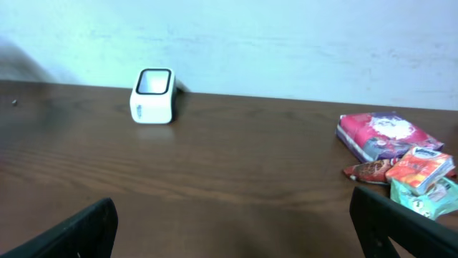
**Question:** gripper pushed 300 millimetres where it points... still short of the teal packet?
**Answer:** nope

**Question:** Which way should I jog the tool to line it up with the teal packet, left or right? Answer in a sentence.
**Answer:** In the photo, the teal packet is found to the right of the gripper.

